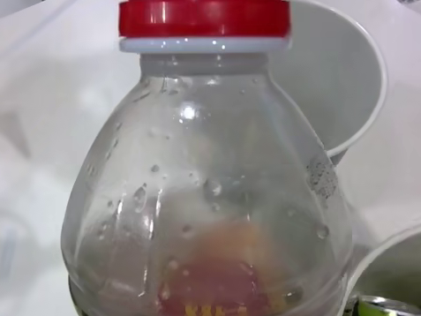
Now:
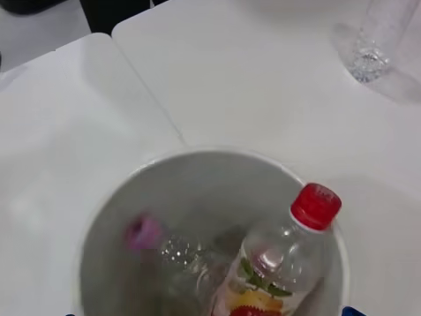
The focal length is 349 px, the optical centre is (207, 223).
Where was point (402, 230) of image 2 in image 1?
out of view
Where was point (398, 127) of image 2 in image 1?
out of view
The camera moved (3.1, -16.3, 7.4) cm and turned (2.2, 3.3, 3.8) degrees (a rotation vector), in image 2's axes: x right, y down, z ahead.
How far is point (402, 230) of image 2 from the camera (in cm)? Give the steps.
Match in image 1: out of view, so can't triangulate
Depth by eye ≈ 49.7 cm
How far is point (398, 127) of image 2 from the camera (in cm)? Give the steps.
Match in image 1: out of view, so can't triangulate
Depth by eye ≈ 56.7 cm
